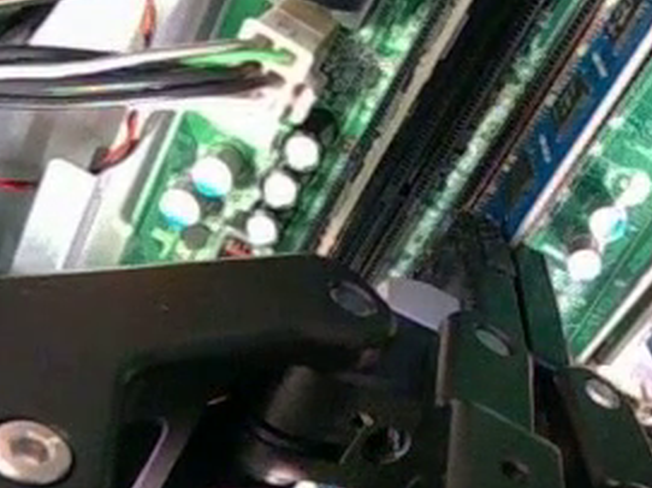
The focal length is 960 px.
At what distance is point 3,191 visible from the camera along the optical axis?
218mm

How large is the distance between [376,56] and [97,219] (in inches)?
3.01

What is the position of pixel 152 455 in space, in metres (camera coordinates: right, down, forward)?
(-0.019, 0.023, 0.105)

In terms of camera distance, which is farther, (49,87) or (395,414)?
(49,87)

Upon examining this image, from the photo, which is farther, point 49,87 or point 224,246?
point 224,246

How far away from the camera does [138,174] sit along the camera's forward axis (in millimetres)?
205

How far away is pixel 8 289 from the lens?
3.71 inches

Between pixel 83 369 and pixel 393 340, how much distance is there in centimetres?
4.9

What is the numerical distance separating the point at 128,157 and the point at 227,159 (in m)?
0.03

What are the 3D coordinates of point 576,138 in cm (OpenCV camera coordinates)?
(4.5, -1.9, 17.0)

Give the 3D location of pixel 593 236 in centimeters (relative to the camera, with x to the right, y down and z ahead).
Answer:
(5.1, -0.1, 17.9)

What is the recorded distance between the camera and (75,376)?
87 mm

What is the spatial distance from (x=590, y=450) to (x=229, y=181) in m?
0.09

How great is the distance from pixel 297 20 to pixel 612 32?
53mm

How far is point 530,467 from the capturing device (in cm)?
9.5

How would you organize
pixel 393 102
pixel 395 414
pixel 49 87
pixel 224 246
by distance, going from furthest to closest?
1. pixel 224 246
2. pixel 393 102
3. pixel 49 87
4. pixel 395 414

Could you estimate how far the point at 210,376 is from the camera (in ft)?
0.34

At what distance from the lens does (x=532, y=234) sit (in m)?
0.18

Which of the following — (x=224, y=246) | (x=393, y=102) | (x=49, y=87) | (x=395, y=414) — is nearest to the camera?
(x=395, y=414)

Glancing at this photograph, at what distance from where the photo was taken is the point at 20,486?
7.3 centimetres

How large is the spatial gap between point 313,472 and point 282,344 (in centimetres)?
1.8

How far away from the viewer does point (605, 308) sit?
7.23 inches

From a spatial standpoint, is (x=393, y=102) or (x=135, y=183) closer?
(x=393, y=102)
